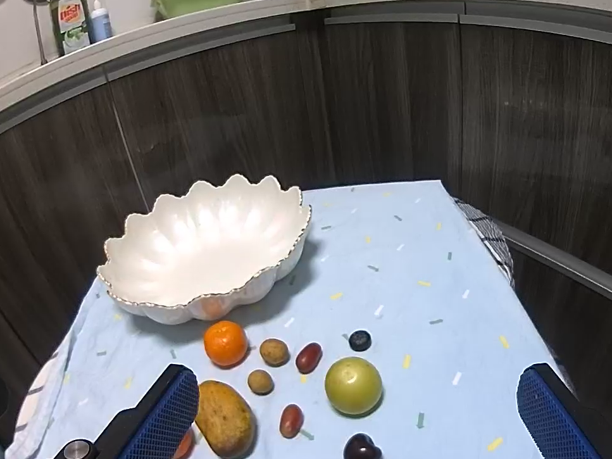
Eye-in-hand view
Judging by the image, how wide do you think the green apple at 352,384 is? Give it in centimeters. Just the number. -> 4.6
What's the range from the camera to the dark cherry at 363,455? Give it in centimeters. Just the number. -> 25.9
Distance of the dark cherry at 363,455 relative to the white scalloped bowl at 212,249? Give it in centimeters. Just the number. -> 37.3
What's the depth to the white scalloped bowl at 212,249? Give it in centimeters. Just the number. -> 52.8
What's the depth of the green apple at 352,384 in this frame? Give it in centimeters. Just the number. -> 29.3
